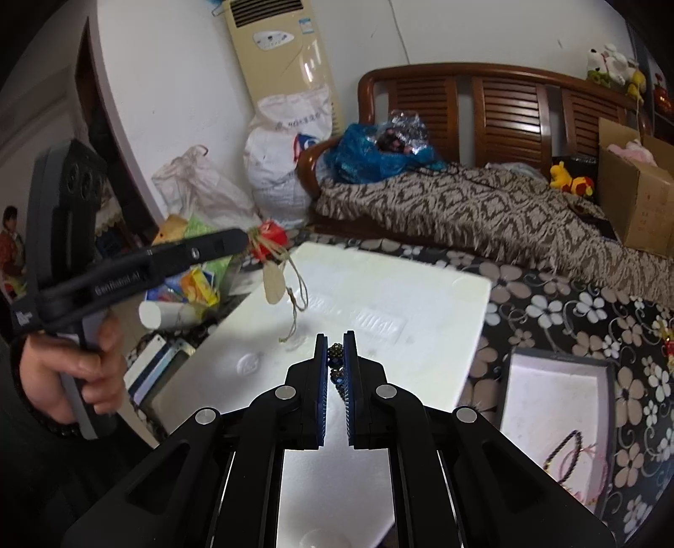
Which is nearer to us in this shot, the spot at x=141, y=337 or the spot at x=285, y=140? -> spot at x=141, y=337
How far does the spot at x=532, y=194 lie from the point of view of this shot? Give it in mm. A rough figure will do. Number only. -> 776
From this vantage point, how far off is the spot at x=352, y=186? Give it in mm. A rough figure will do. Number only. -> 1023
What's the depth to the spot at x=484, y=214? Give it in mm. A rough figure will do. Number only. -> 705
